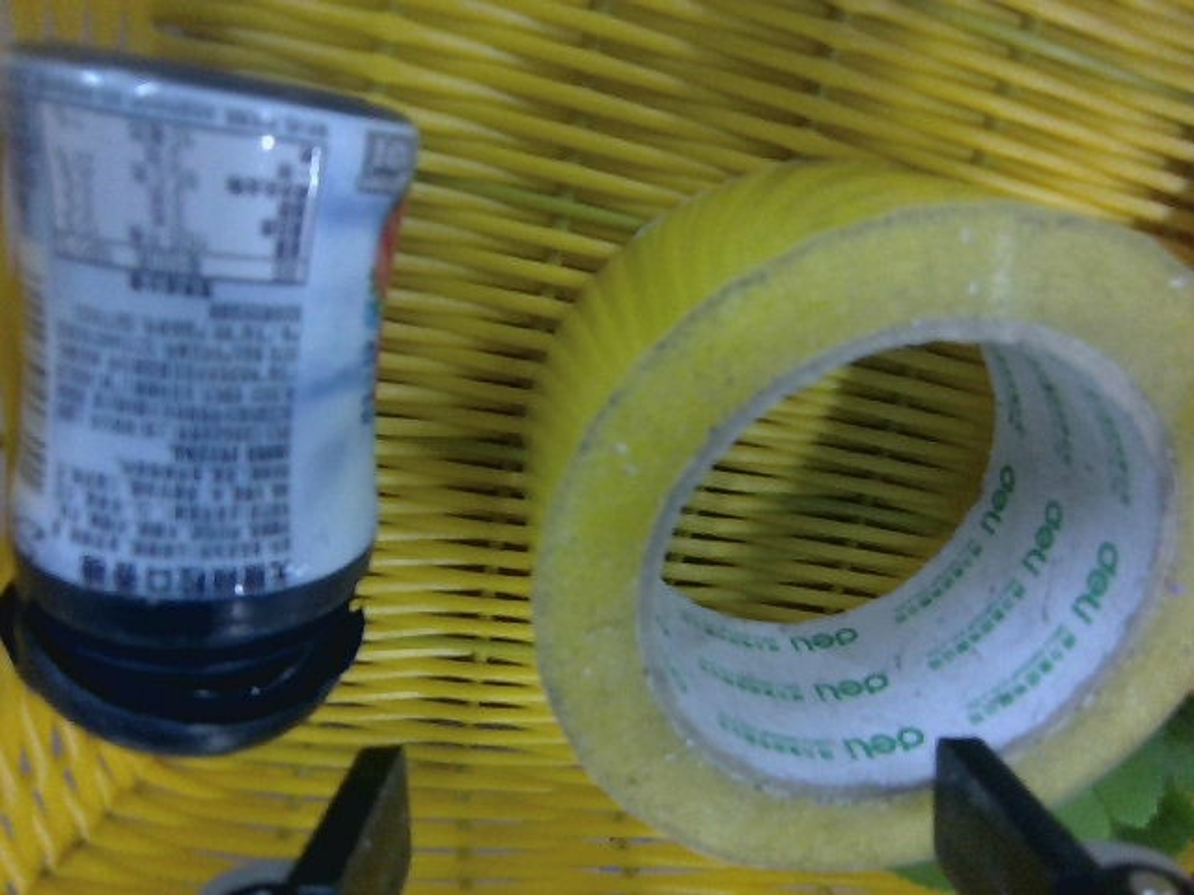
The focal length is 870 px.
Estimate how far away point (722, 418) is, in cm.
11.0
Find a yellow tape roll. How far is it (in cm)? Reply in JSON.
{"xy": [609, 450], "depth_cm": 11.0}
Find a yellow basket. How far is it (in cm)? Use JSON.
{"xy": [560, 114], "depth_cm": 14.1}
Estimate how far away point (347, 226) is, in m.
0.103
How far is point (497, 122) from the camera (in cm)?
13.8
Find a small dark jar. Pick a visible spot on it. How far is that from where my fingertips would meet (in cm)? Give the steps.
Where the fingertips would meet: at (665, 762), depth ≈ 16.0 cm
Small dark jar: at (185, 373), depth ≈ 9.9 cm
Ahead = object depth - fingertip depth = 9.9 - 16.0 = -6.1 cm
Right of the fingertips ≈ -6.0 cm
Down from the fingertips ≈ -6.7 cm
Total distance = sqrt(ahead^2 + right^2 + down^2) = sqrt((-6.1)^2 + (-6.0)^2 + (-6.7)^2) = 10.9 cm
